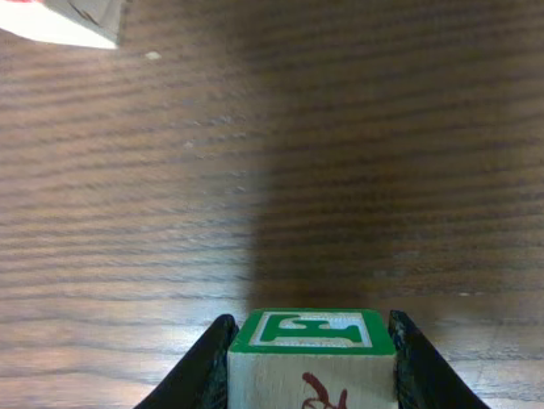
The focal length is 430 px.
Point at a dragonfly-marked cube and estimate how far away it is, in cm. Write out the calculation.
Location: (310, 355)
Edge pixels: (229, 371), (393, 371)
Size in pixels = 393 - 229 = 164 px
Actual size: about 2.9 cm
Depth = focal length * actual size / size in pixels = 430 * 2.9 / 164 = 7.6 cm
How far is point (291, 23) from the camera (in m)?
0.111
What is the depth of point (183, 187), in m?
0.117
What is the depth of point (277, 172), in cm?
11.3
